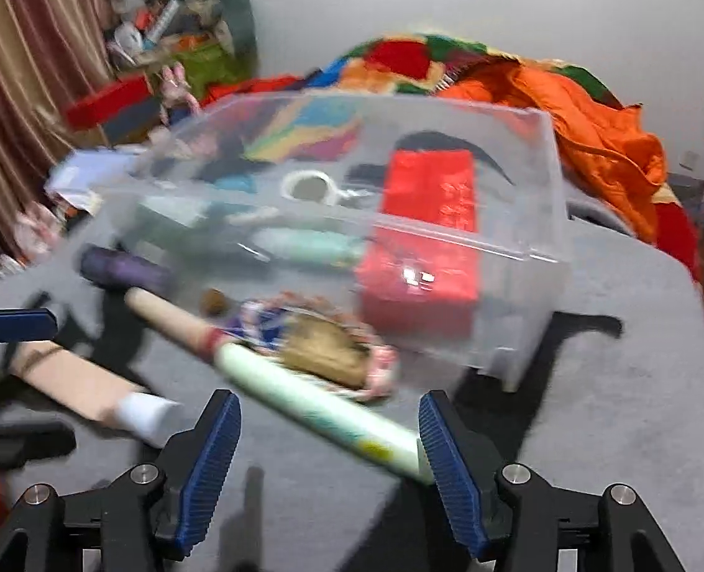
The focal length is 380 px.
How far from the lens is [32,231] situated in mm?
660

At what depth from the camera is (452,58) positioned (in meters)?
0.742

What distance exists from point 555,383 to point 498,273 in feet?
0.240

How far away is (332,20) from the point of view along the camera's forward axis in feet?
4.884

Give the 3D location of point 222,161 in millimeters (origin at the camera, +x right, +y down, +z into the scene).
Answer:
(-109, -108, 302)

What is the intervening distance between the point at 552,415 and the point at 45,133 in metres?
2.055

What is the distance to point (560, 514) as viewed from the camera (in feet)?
0.207

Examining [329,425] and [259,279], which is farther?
[259,279]

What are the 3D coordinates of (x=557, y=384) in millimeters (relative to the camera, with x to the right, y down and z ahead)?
(95, 43, 153)

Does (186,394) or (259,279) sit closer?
(186,394)

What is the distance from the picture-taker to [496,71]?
0.472 metres

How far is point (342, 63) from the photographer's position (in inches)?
30.81

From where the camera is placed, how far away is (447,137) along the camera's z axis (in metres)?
0.248

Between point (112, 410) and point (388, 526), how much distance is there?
0.126 metres

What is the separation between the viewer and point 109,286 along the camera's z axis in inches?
8.55

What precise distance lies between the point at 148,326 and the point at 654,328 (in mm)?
289

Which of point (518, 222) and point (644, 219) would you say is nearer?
point (518, 222)
